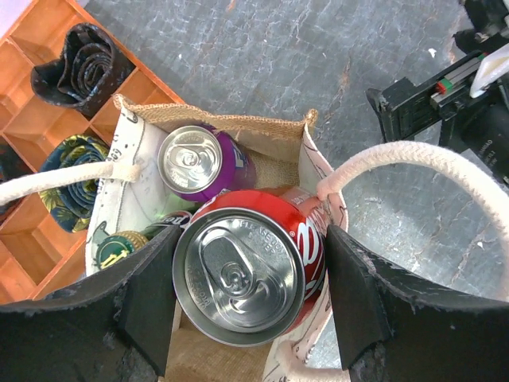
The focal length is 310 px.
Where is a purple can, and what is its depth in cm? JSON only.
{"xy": [202, 163], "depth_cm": 24.1}
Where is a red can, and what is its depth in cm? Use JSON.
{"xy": [260, 224], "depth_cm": 11.4}
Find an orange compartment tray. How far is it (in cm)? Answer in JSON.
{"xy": [41, 256], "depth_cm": 37.2}
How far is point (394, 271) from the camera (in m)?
0.089
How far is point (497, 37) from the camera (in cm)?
14.8
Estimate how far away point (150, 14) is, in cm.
39.5
